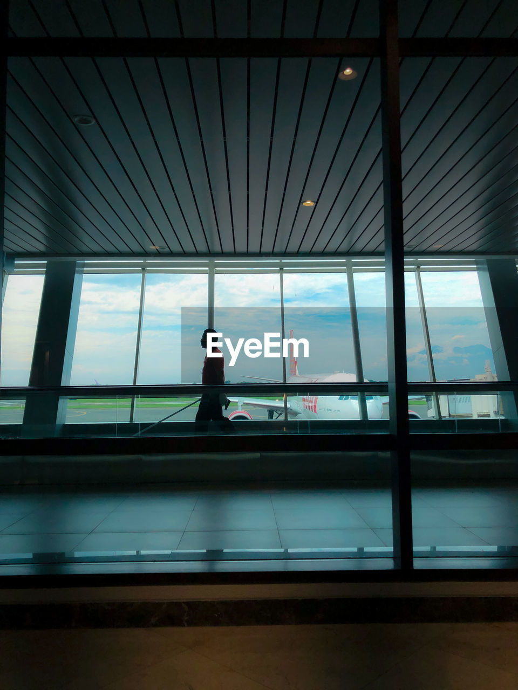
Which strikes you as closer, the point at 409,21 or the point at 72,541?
the point at 409,21

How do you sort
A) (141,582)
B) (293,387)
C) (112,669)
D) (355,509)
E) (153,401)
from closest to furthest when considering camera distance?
(112,669)
(141,582)
(355,509)
(153,401)
(293,387)

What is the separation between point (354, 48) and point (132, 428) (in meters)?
3.37

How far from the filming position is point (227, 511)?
146 inches

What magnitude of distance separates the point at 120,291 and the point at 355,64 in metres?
5.93

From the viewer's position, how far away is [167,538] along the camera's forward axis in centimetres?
312

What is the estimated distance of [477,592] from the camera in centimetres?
226

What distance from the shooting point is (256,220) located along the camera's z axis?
5770mm

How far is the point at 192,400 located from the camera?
4.41 metres

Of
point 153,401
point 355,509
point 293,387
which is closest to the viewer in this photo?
point 355,509

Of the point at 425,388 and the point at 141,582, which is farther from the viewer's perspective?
the point at 425,388

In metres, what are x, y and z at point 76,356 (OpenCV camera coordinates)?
(-3.15, 0.19, 7.29)

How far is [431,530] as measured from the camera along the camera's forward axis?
3121 millimetres

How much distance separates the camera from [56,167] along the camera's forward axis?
420 centimetres

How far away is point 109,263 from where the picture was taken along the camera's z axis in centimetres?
755

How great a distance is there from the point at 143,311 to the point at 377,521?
19.3 ft

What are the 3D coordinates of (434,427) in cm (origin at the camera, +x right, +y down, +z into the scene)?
(164, 78, 395)

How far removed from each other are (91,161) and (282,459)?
356 cm

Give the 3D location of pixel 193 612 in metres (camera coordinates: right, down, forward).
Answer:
(-0.34, 1.41, 2.22)

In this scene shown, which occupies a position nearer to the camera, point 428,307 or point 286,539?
point 286,539

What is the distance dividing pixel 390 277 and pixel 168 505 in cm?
288

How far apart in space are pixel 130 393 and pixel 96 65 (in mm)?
3241

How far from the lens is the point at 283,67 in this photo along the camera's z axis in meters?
2.91
